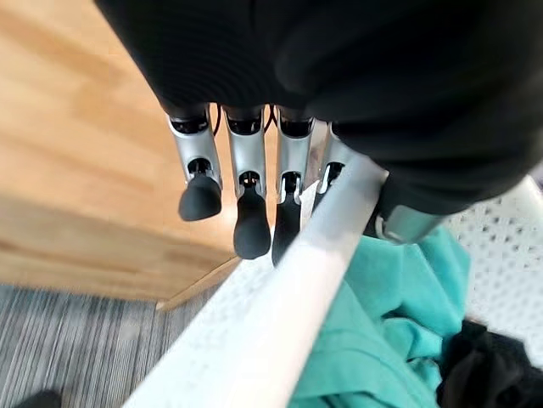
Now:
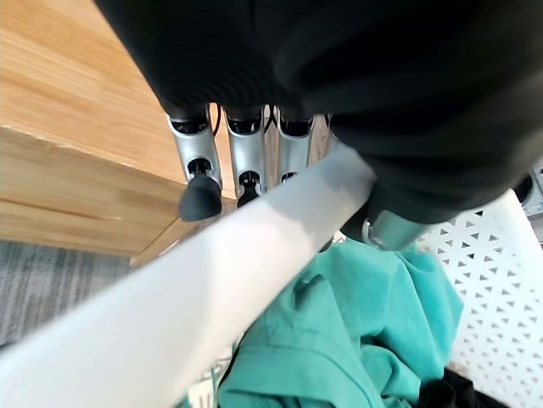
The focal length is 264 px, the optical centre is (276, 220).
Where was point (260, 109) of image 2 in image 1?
on the gripper
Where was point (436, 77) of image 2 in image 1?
on the gripper
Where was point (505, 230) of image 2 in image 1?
out of view
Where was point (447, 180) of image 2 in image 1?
on the gripper
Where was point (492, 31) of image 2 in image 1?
on the gripper
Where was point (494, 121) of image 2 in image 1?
on the gripper
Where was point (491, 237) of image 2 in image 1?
out of view
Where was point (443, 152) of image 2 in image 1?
on the gripper
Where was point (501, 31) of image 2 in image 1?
on the gripper
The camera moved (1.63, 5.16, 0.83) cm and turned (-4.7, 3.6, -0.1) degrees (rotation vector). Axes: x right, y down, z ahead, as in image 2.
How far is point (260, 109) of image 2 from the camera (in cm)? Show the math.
Same point in image 1: it moves with the camera, so can't triangulate
Depth ~ 9.2 cm
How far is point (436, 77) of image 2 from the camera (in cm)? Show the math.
Same point in image 1: it moves with the camera, so can't triangulate
Depth ~ 4.5 cm
